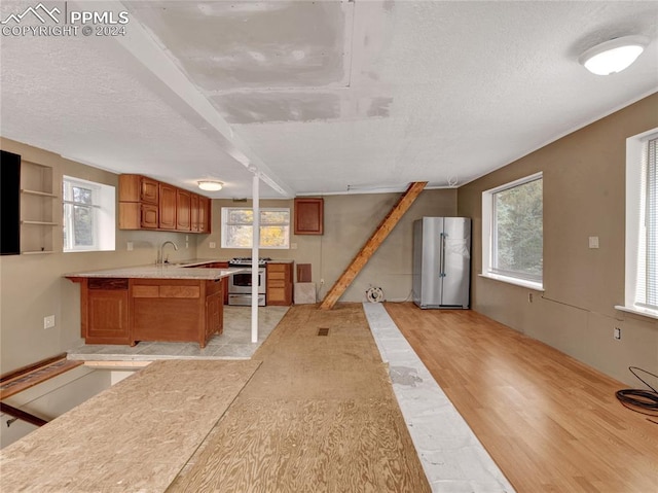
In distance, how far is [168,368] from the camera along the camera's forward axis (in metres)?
1.62

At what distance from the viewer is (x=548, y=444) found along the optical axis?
1.95 meters

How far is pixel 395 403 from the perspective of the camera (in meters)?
1.34

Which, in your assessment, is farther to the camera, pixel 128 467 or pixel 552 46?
pixel 552 46

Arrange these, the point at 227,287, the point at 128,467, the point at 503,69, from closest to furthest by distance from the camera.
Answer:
the point at 128,467
the point at 503,69
the point at 227,287

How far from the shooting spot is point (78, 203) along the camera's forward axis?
394cm

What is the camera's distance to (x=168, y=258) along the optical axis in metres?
5.72

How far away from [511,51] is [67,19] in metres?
2.33

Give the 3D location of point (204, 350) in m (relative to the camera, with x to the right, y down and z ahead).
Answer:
(-1.41, 1.17, 3.49)

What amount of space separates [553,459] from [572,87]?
254cm

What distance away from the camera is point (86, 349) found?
356 centimetres

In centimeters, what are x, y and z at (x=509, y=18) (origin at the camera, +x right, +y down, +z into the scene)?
(92, -116, 157)

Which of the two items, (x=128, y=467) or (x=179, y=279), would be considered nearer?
(x=128, y=467)

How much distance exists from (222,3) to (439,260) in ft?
17.5

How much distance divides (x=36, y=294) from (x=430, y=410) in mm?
4023

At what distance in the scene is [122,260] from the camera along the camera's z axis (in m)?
4.56

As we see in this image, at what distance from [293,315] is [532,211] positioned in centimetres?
398

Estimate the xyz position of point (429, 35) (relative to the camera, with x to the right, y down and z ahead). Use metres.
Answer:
(0.55, -1.15, 1.68)

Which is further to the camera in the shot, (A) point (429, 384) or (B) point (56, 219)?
(B) point (56, 219)

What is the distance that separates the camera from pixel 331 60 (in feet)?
6.09

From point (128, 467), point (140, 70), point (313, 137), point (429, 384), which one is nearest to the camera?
point (128, 467)

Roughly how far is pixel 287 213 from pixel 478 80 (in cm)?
522

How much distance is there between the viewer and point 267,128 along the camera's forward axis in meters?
2.97
